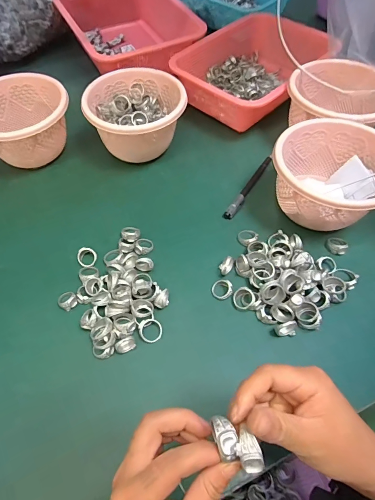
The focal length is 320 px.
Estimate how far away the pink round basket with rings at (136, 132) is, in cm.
49.5
